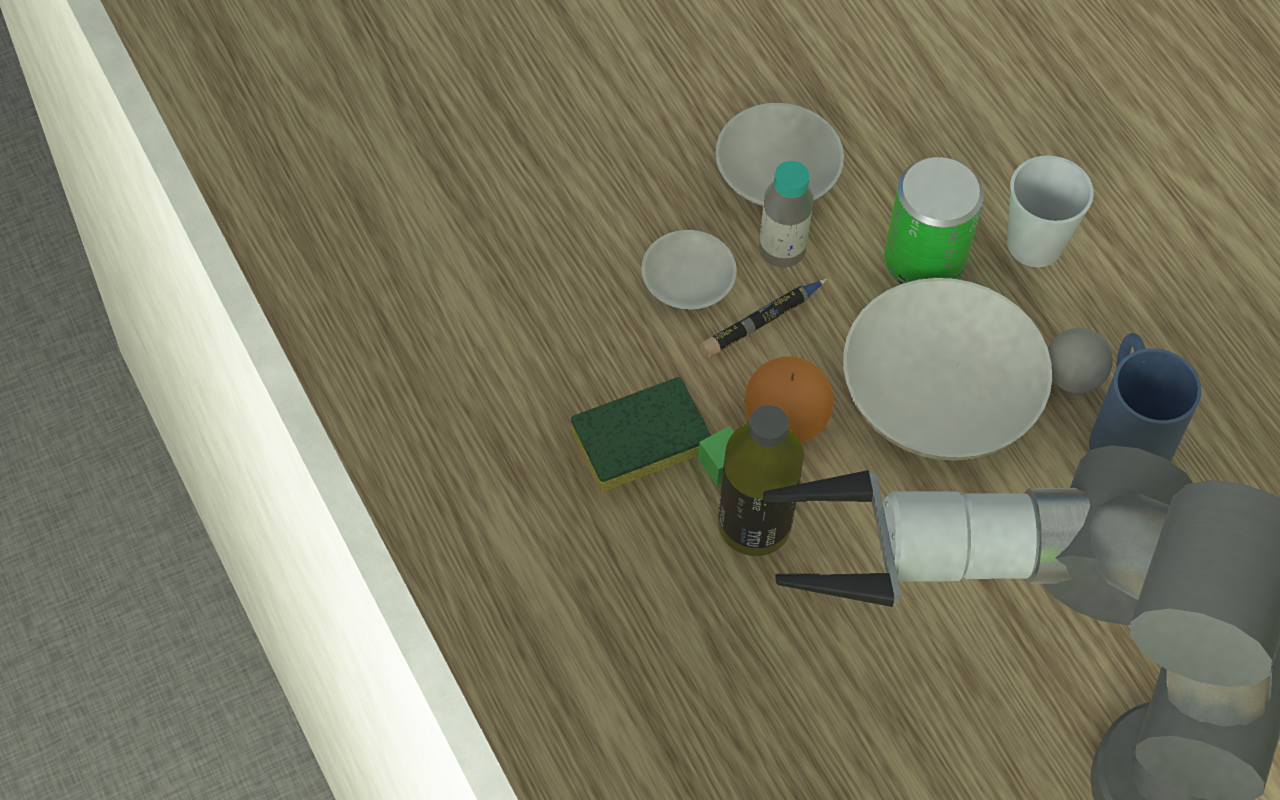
Q: Which one's further back, the spot at pixel (91, 316) or the can at pixel (933, 220)?
A: the spot at pixel (91, 316)
Q: Between the marker at pixel (758, 319) and the sponge at pixel (639, 433), how far is it? In metres, please.
A: 0.16 m
Q: Estimate the camera's range to the bowl at pixel (776, 143). In metres, please.
A: 2.06 m
